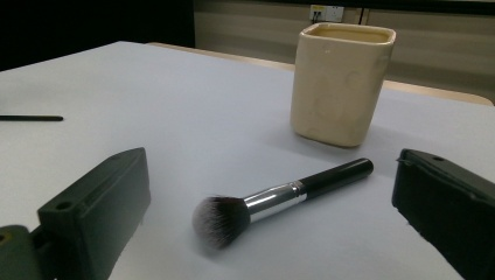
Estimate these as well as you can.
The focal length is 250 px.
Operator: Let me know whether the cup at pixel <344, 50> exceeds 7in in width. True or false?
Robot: false
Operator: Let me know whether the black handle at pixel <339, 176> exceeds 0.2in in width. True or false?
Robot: true
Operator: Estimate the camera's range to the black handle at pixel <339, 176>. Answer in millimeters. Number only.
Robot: 214
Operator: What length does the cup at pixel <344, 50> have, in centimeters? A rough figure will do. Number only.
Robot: 13
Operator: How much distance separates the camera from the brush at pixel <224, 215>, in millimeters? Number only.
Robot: 170
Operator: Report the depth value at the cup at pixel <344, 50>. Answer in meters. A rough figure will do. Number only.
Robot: 0.21
